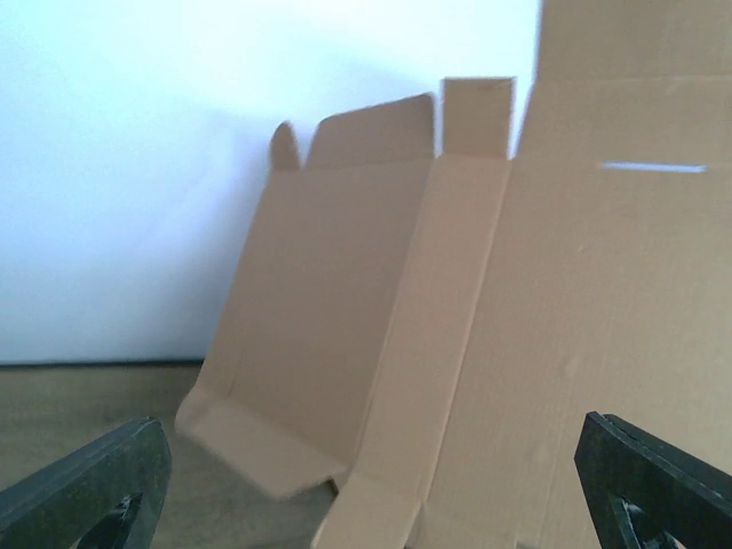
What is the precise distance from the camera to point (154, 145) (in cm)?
52.7

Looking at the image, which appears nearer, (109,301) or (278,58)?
(278,58)

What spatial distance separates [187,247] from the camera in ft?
2.052

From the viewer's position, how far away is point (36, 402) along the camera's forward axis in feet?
1.829

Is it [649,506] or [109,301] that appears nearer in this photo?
[649,506]

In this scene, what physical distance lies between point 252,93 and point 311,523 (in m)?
0.548

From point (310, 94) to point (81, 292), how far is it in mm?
401

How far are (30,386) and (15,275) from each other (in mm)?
146

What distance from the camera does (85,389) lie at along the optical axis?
1.974 ft

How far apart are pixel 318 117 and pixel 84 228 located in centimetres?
32.7

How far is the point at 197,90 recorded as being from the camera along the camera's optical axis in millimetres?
512

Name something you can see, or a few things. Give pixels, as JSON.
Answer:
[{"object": "box panels", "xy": [480, 343]}]

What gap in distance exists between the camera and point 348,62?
1.881 feet

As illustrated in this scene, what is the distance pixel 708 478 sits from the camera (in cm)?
6.3

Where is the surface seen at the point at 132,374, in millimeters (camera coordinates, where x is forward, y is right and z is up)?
(653, -350, -141)

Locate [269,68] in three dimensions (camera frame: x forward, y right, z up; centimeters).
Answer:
(53.3, -12.1, 25.2)

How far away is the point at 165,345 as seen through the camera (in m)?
0.709

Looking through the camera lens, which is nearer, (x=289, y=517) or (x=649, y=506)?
(x=649, y=506)
